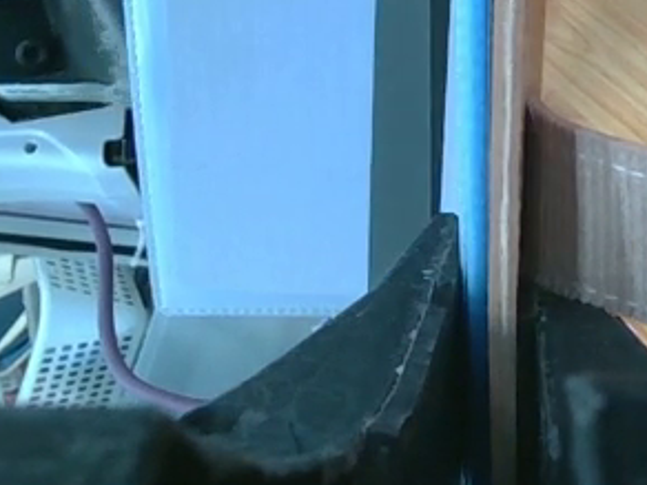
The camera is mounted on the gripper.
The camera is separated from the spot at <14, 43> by two hundred thirty-one millimetres.
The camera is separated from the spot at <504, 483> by one hundred three millimetres.
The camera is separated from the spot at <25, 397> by nine hundred two millimetres.
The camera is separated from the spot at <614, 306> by one hundred seven millimetres.
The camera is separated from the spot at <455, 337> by one hundred twelve millimetres.
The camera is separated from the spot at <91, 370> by nine hundred twenty-five millimetres.
